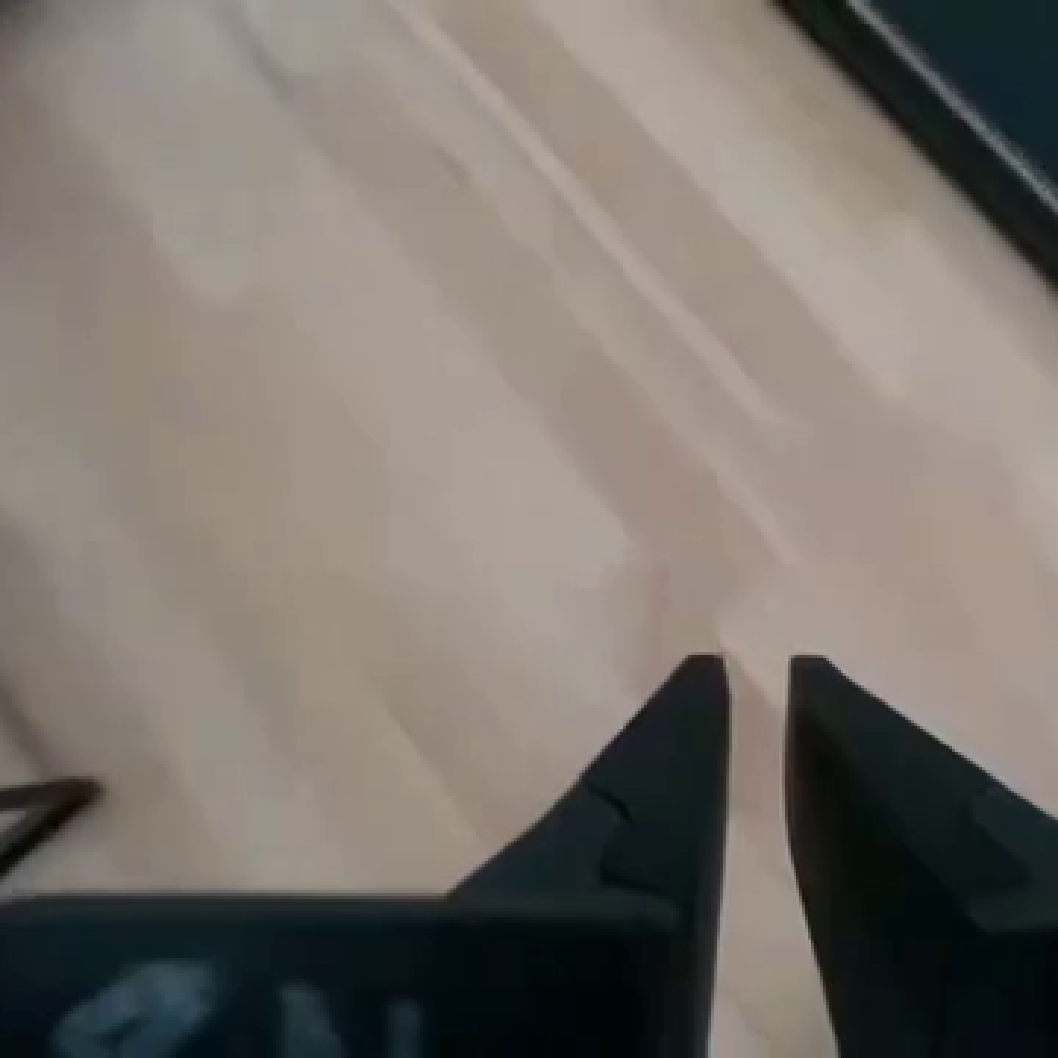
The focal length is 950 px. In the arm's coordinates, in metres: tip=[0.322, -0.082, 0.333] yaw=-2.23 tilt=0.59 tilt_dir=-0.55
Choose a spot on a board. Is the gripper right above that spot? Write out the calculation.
Board: at (753, 706)
Where the gripper would land: (741, 725)
Error right in the image ~ 0.006 m
Error up in the image ~ 0.008 m
Image right, in the arm's axes = (cos(yaw), sin(yaw)) = (cos(-2.23), sin(-2.23)) = (-0.612, -0.790)
Image up, in the arm's axes = (-sin(yaw), cos(yaw)) = (0.790, -0.612)
Move = error right * image right + error up * image up = 0.006 * (-0.612, -0.790) + 0.008 * (0.790, -0.612) = (0.003, -0.010) m
New position = tip + move = (0.322, -0.082) + (0.003, -0.010) = (0.325, -0.092) m
Length of the move = sqrt(0.003**2 + (-0.010)**2) = 0.010 m
Lined up (within 0.02 m)? 0.010 < 0.02, so yes
